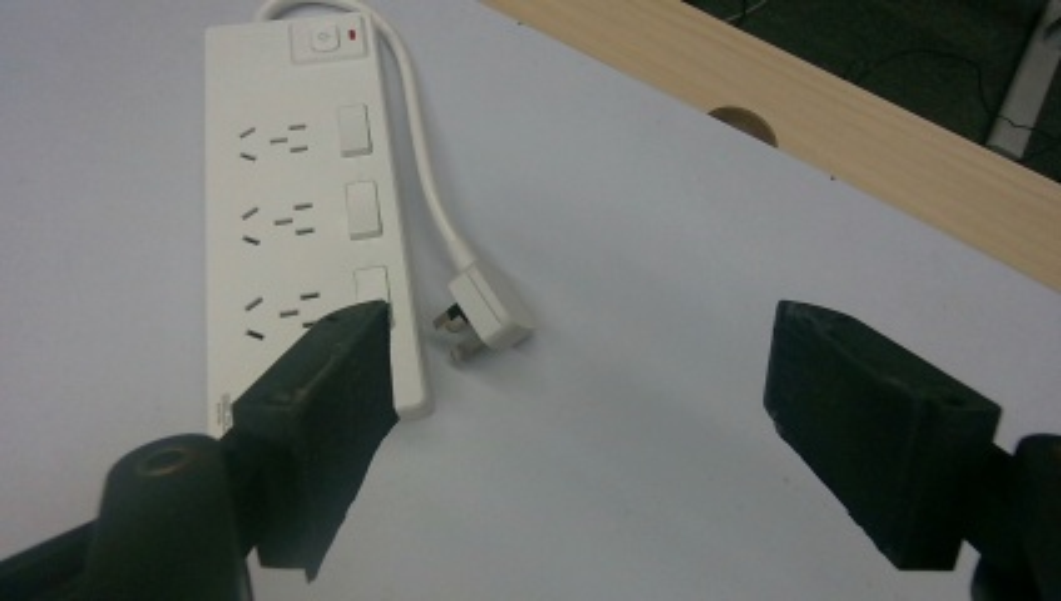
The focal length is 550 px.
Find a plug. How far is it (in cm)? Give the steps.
Pixel: (489, 309)
Edges: (458, 277), (499, 349)
Size in pixels = √((499 − 458)² + (349 − 277)²) = 83 px
True size ≈ 3.5 cm
Depth = focal length × true size / size in pixels = 550 × 3.5 / 83 = 23.2 cm
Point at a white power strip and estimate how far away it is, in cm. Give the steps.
Pixel: (304, 209)
Edges: (208, 230), (398, 213)
Size in pixels = √((398 − 208)² + (230 − 213)²) = 191 px
True size ≈ 8.4 cm
Depth = focal length × true size / size in pixels = 550 × 8.4 / 191 = 24.2 cm
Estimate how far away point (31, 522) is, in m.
0.22
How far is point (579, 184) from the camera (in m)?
0.28
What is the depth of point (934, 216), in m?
0.31
